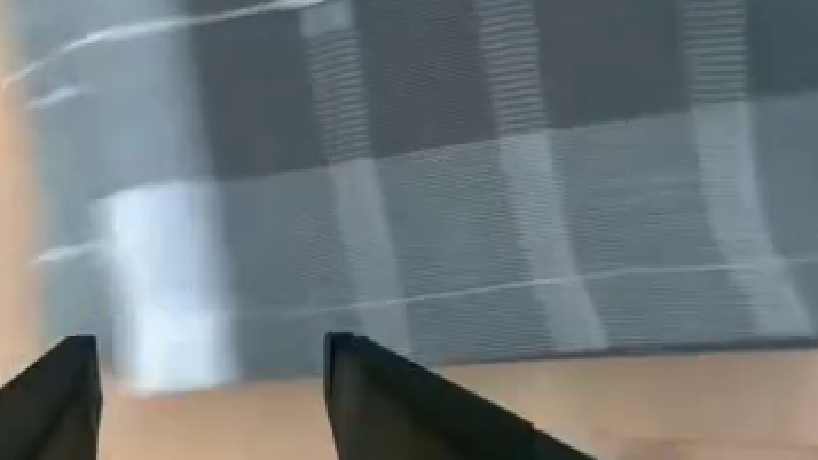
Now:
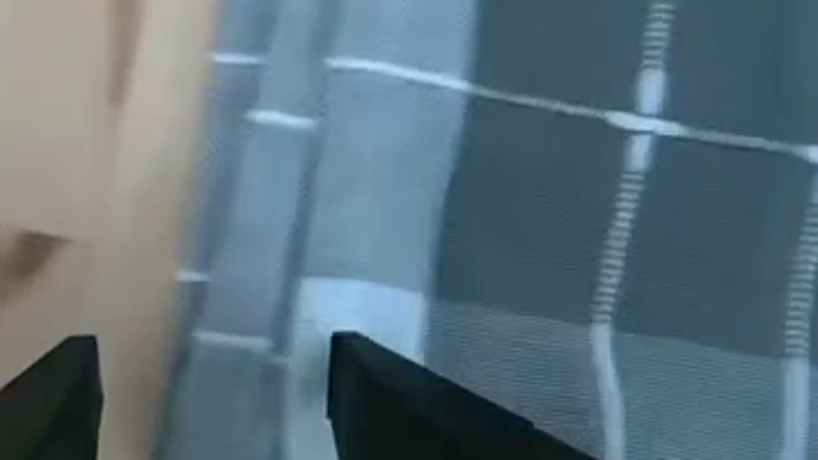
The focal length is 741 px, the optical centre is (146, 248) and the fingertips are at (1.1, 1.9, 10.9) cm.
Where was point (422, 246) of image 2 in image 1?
[189, 147]
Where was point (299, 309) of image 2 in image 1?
[107, 220]
